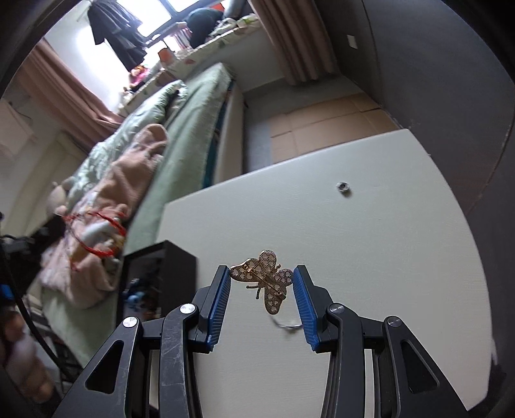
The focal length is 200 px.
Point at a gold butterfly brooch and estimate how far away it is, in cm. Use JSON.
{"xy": [264, 280], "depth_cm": 12.2}
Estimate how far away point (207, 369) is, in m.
0.179
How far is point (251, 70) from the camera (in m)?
1.252
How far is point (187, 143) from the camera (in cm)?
53.2
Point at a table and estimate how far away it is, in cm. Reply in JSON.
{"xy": [370, 257], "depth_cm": 17.1}
